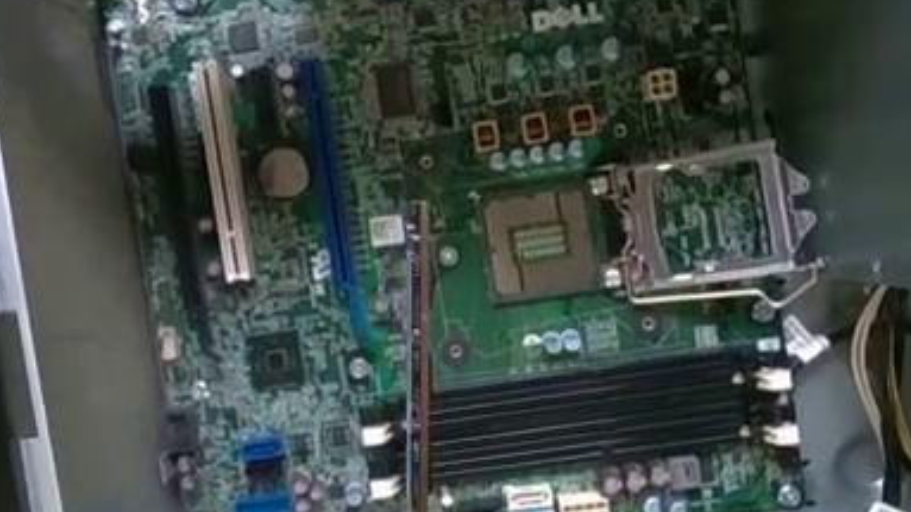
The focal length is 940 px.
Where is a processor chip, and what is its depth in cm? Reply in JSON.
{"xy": [543, 251], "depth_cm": 36.6}
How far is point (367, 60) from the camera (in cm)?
37.0
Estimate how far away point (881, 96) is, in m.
0.27
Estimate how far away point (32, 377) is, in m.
0.23
